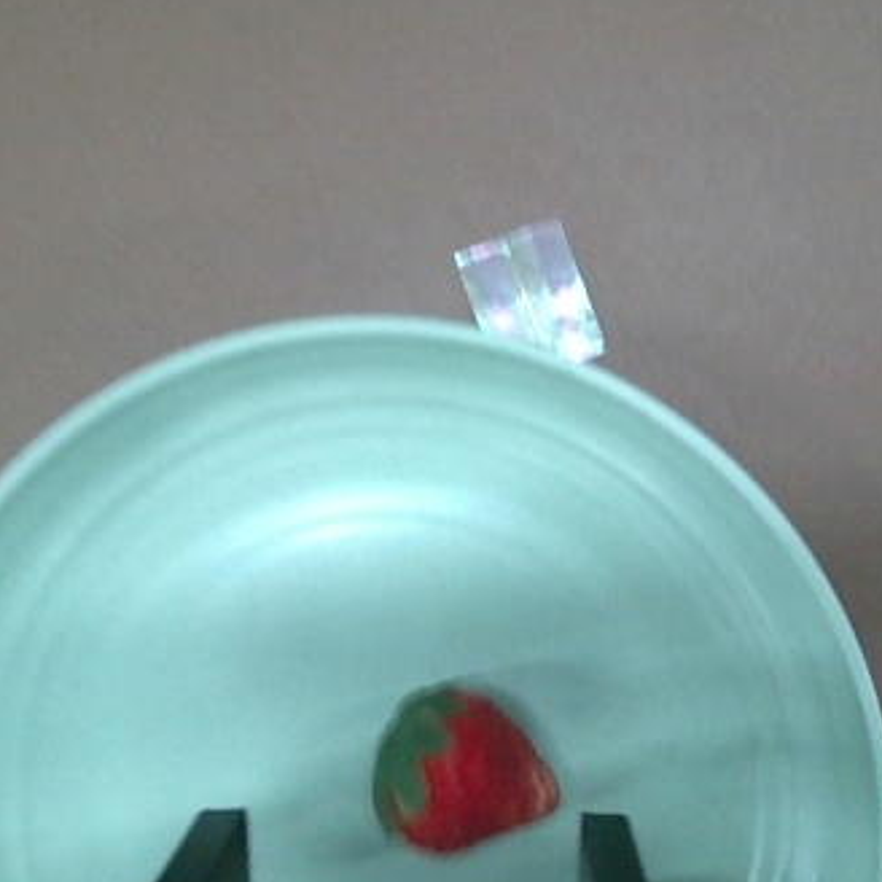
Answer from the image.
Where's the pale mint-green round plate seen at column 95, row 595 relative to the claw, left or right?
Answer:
left
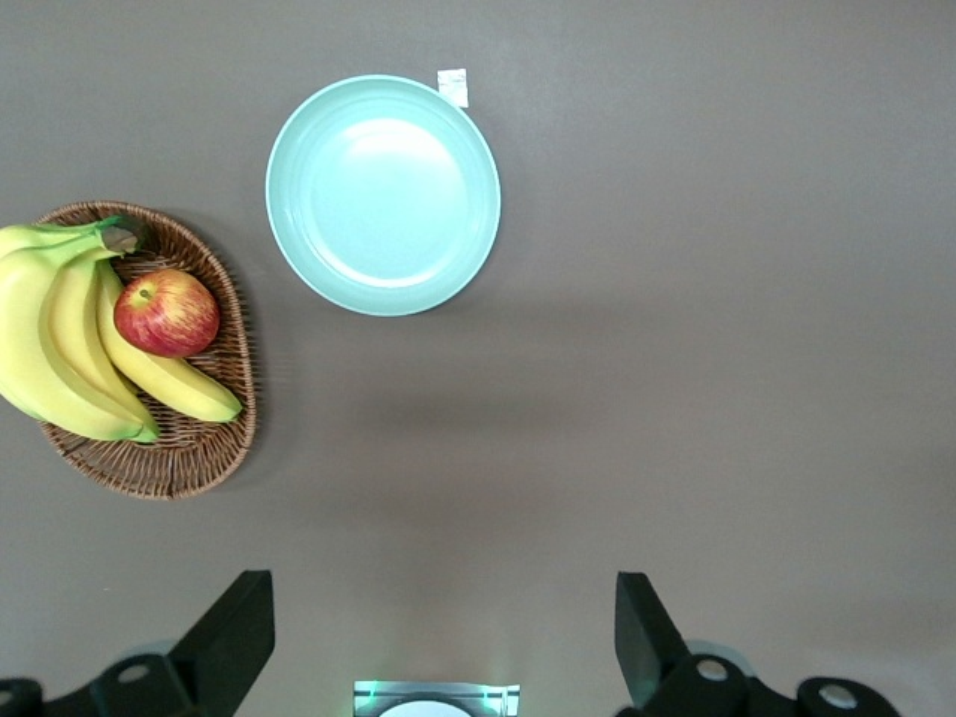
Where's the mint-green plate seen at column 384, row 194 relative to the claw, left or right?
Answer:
left
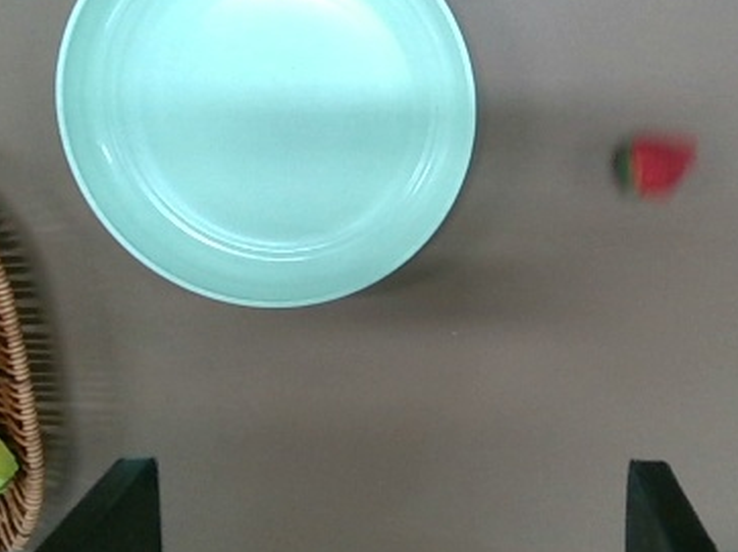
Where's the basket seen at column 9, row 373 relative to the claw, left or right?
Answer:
left
